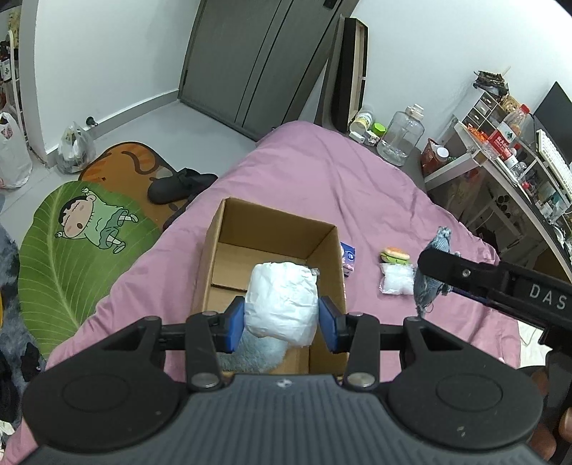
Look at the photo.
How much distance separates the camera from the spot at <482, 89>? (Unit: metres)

I'd say 0.683 m.

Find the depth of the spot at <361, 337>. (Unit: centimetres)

The camera is 8.3 cm from the spot at <361, 337>.

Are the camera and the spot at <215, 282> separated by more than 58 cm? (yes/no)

No.

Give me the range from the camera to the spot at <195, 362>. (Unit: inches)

The depth is 2.6 in.

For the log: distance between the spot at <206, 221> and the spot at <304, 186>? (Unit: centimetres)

Looks like 22.9 cm.

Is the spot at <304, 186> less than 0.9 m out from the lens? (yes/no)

Yes.

